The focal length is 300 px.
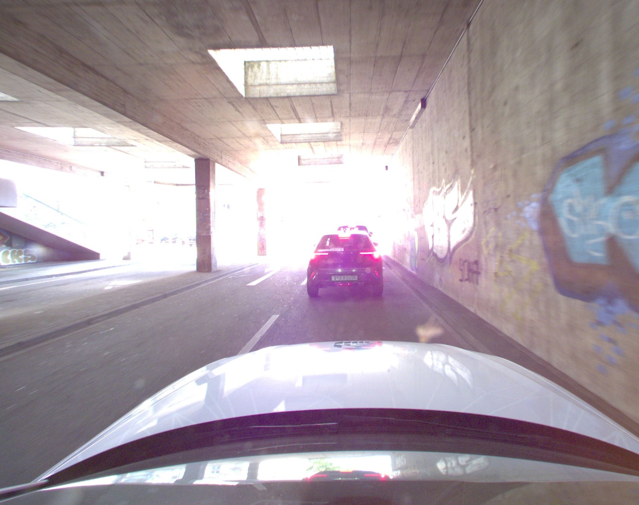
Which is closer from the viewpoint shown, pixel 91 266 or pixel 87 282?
pixel 87 282

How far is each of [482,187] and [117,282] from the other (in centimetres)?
1115

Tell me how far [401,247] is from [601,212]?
9.66 meters

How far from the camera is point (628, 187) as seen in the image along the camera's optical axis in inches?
75.0

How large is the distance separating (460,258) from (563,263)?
2.67 meters

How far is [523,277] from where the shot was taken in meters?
3.31

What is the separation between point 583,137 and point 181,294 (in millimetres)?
8326

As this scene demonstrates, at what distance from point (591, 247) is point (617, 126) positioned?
977mm

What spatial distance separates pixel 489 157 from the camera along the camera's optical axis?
13.1ft

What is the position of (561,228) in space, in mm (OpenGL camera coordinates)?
(2374, 224, -2604)

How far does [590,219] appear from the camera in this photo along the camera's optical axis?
226 cm

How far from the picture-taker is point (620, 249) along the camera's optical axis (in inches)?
78.9

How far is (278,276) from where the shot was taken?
34.2 feet

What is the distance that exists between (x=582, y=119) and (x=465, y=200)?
2.70m

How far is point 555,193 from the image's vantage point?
105 inches

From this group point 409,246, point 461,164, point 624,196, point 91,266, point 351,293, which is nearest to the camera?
point 624,196

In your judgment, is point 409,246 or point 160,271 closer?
point 409,246

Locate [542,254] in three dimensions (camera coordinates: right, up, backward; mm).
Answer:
(2436, -29, -2942)

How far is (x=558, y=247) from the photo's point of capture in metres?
2.67

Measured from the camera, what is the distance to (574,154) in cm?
237

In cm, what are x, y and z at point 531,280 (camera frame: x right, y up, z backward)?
(246, -32, -317)

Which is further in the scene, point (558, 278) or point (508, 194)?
point (508, 194)

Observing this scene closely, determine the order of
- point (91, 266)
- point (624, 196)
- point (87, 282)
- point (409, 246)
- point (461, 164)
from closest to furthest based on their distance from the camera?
point (624, 196) < point (461, 164) < point (409, 246) < point (87, 282) < point (91, 266)
